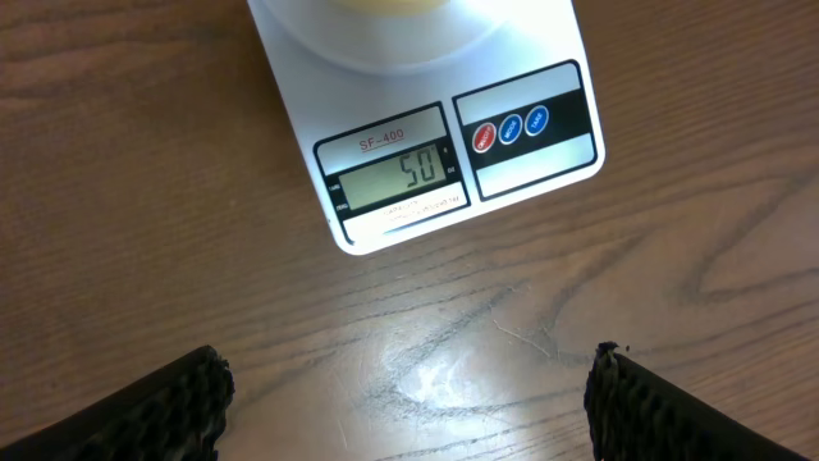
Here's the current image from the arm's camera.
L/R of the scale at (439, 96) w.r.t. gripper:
right
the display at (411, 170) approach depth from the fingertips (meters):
0.132
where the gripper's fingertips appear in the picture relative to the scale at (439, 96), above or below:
below
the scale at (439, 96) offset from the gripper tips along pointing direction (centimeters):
14.2
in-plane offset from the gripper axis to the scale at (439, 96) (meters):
0.014 right, 0.042 up
